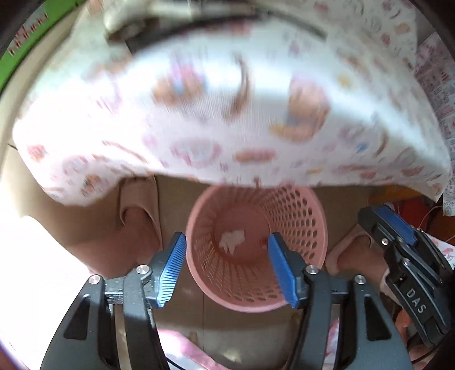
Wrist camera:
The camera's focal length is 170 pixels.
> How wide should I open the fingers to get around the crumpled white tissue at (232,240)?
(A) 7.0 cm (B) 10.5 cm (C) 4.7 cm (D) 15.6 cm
(A)
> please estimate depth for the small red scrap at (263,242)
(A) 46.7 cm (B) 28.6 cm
(A)
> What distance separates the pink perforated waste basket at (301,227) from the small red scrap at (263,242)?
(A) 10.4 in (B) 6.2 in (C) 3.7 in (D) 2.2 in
(B)
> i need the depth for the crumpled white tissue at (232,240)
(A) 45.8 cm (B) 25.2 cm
(A)
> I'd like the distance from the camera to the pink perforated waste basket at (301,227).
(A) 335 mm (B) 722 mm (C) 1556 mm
(A)
